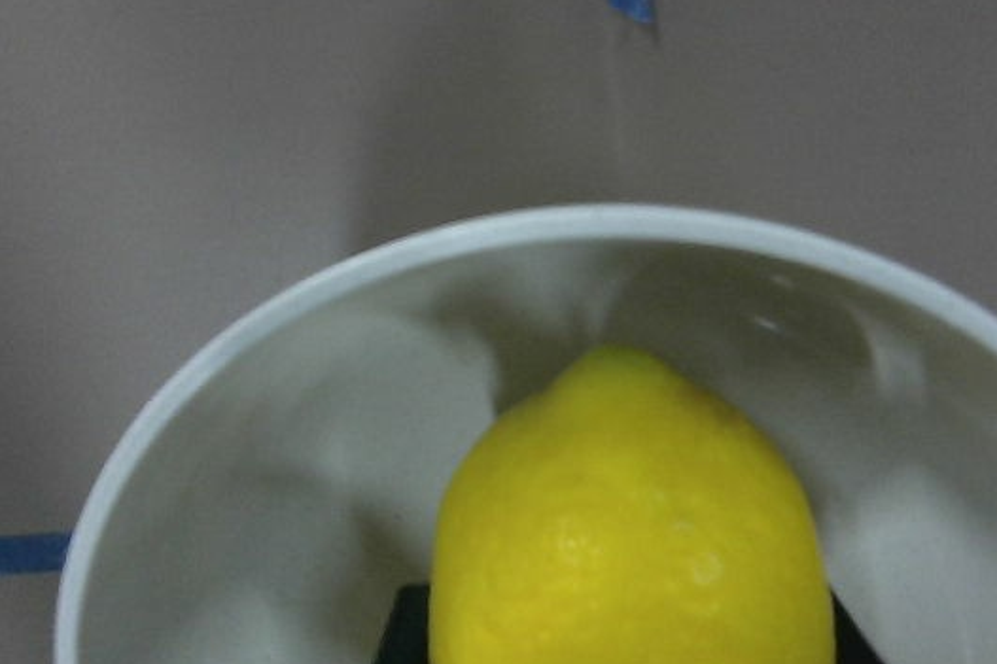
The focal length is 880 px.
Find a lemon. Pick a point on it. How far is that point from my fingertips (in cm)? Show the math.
Where the fingertips would meet: at (611, 627), depth: about 16.0 cm
Lemon: at (632, 604), depth: about 11.3 cm
Ahead = object depth - fingertip depth = 11.3 - 16.0 = -4.7 cm
Right of the fingertips: about -0.1 cm
Down from the fingertips: about -2.0 cm
Distance = sqrt(ahead^2 + right^2 + down^2) = sqrt((-4.7)^2 + (-0.1)^2 + (-2.0)^2) = 5.1 cm
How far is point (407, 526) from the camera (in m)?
0.179
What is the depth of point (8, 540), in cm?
20.0
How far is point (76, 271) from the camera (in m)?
0.178
